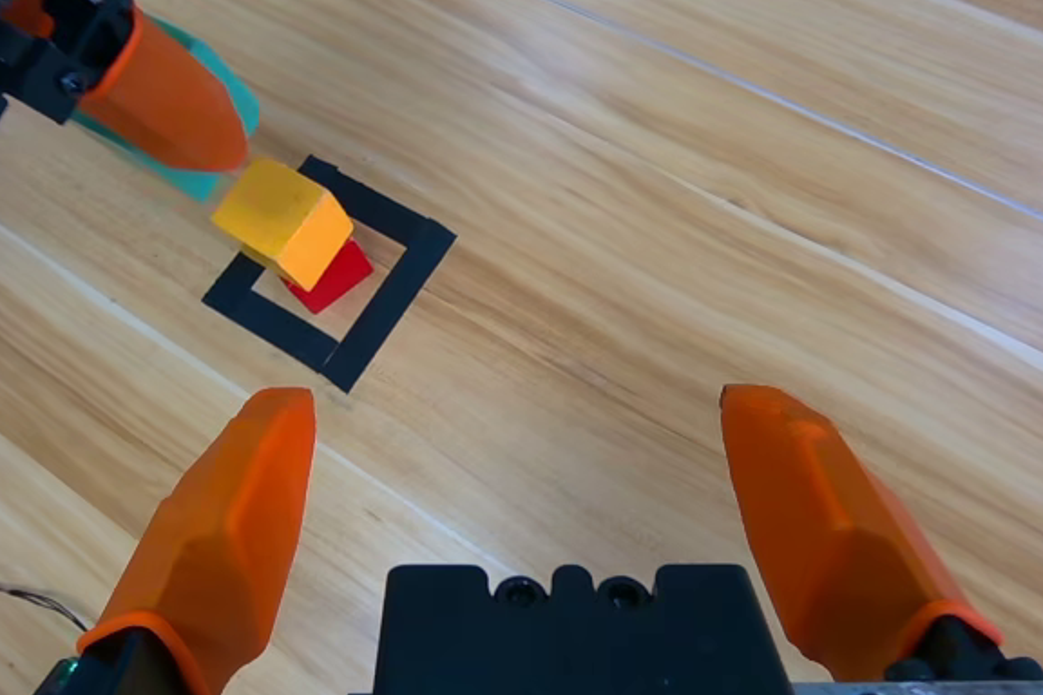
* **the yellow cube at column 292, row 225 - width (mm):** 52
